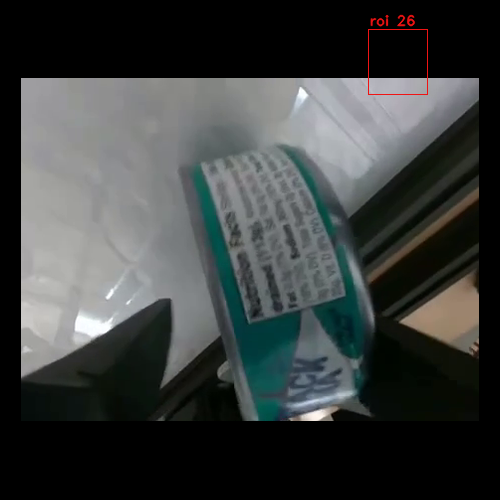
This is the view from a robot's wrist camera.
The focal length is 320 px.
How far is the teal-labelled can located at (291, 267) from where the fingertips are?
4.2 cm
